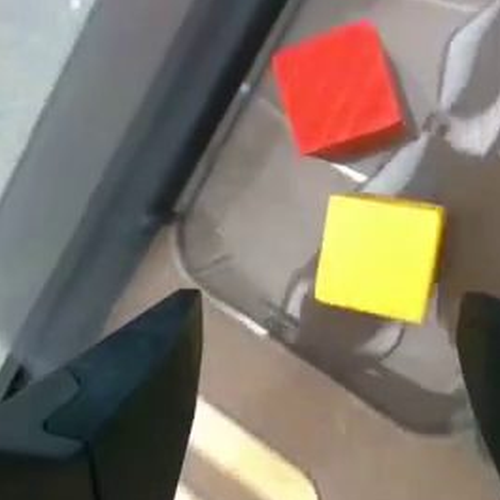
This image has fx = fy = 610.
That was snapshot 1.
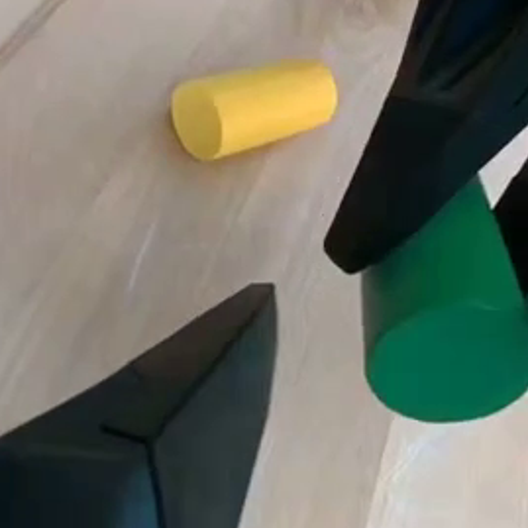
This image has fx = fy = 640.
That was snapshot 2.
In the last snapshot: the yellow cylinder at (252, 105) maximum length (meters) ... 0.069
